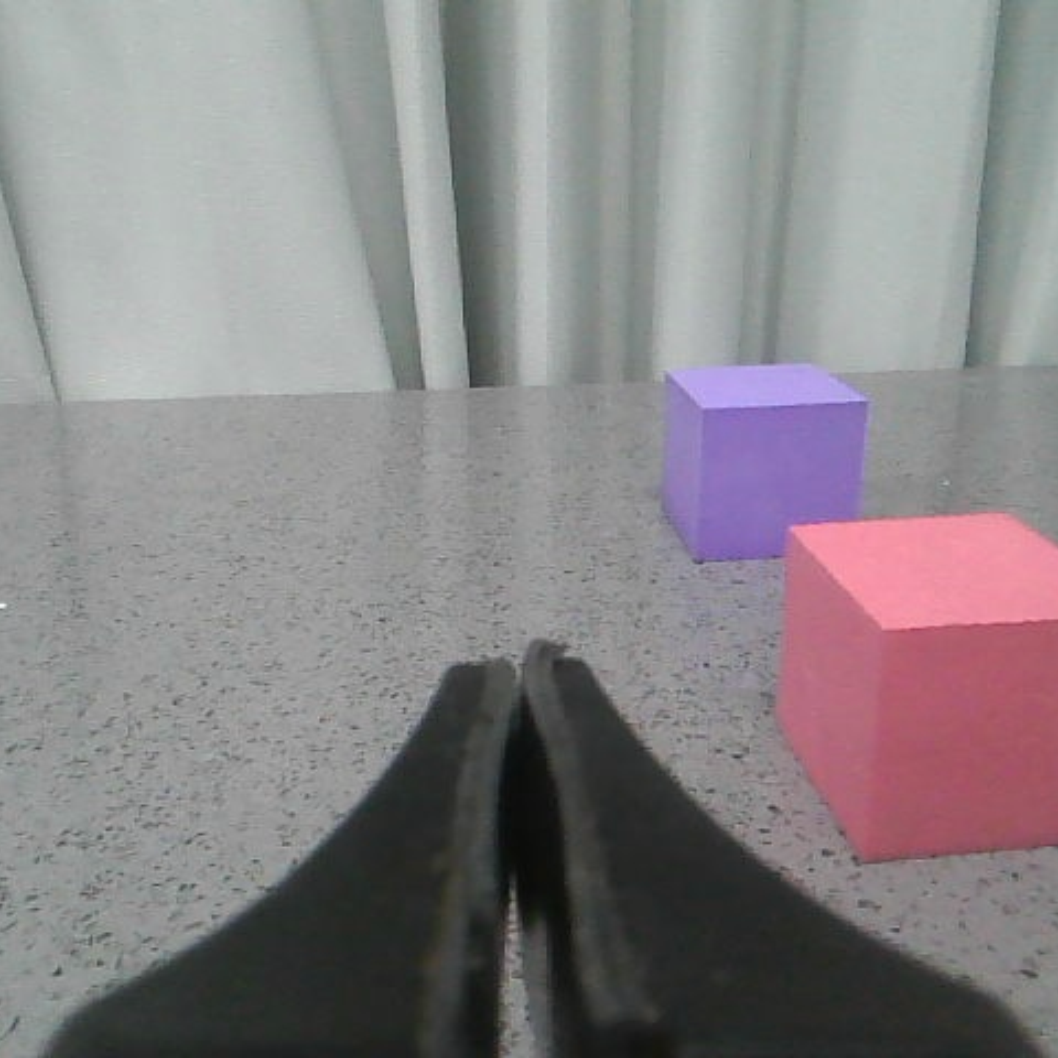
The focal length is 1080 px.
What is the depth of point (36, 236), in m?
0.621
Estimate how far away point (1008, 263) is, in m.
0.669
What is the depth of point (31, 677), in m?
0.334
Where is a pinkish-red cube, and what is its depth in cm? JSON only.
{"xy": [964, 662], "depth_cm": 23.1}
